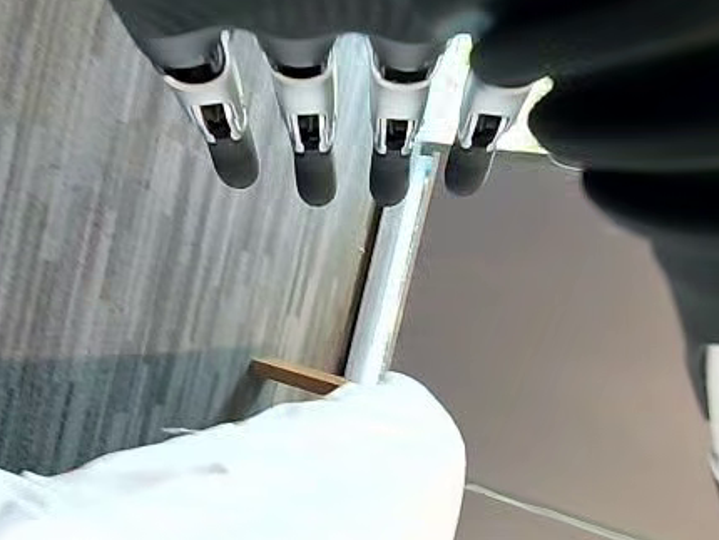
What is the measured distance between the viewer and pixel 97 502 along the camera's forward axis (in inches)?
14.63

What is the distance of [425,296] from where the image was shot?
66.82 inches

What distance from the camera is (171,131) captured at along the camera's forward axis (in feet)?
3.053

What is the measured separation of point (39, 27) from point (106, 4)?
111 mm

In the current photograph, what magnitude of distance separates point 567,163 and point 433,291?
5.327 feet

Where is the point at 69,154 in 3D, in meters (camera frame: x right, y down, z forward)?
(-0.405, -0.159, 0.776)

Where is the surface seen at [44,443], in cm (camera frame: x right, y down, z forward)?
(-48.7, 27.2, 82.6)

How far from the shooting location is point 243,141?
15.4 centimetres

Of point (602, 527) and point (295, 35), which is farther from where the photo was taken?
point (602, 527)

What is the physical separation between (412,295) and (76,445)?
107.7cm

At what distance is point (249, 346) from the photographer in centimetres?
126.3

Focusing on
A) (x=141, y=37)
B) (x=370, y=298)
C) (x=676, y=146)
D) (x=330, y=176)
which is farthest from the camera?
(x=370, y=298)

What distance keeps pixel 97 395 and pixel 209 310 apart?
27.8 cm

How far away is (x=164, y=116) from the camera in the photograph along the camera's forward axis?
0.909 meters

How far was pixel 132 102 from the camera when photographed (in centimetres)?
85.2

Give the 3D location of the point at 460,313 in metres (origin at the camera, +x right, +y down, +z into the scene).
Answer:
(0.323, 0.140, 1.640)

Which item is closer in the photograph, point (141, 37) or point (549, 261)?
point (141, 37)

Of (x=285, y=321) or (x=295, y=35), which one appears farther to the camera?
(x=285, y=321)

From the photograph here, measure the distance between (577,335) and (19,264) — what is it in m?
1.348

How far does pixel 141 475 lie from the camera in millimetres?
433

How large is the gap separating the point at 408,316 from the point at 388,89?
62.62 inches

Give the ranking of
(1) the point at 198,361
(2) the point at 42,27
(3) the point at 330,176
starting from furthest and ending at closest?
(1) the point at 198,361 → (2) the point at 42,27 → (3) the point at 330,176

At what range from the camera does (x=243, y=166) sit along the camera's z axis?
0.163 meters
